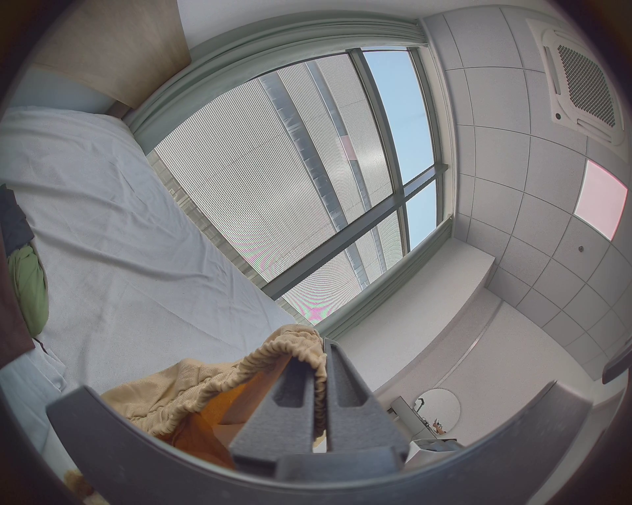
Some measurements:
> How much is the distance from pixel column 444, row 128 to pixel column 437, row 321, in m? Roughly is fine. Answer in JSON.
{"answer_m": 2.3}
> From this vantage point, how far off is pixel column 437, row 321, in m? Roughly is fine. Answer in JSON.
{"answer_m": 1.7}
> What's the distance from my viewpoint to pixel column 267, row 204, in m? Roughly is fine. Answer in JSON.
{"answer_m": 1.2}
